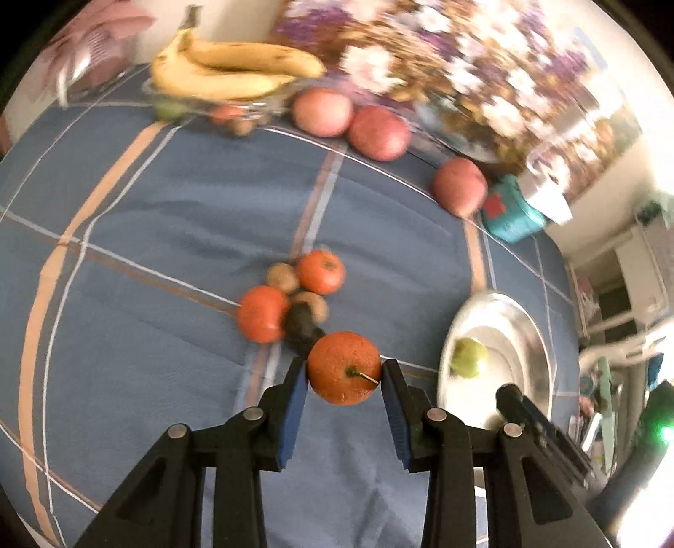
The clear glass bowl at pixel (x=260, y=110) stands 52 millimetres high.
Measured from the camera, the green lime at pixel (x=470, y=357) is 212 millimetres away.
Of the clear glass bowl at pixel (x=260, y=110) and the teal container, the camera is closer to the clear glass bowl.
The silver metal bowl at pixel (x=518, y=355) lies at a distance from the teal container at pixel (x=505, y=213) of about 207 millimetres.
